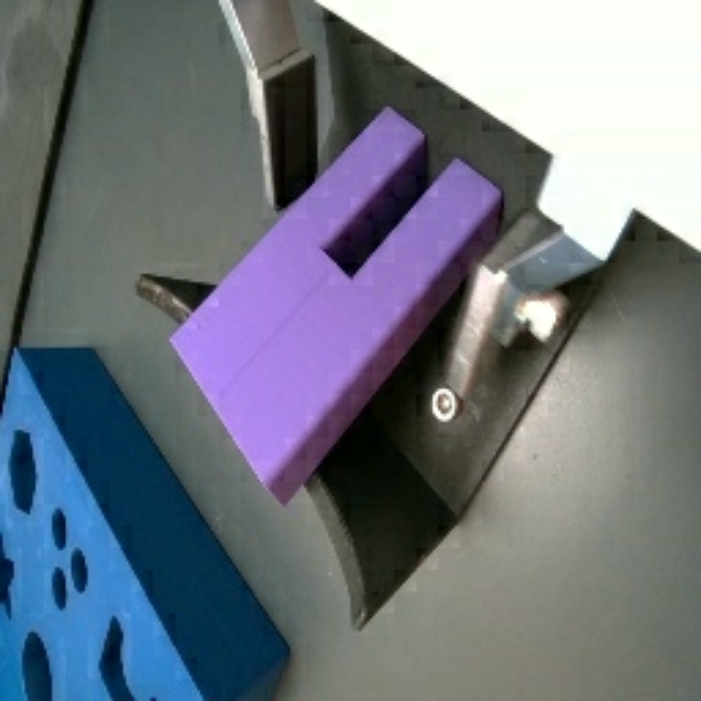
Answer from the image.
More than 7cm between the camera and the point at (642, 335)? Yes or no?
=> yes
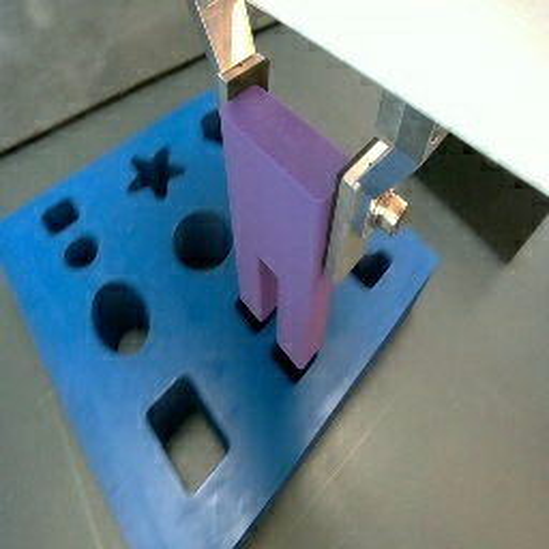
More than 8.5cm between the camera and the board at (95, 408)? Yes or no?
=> yes
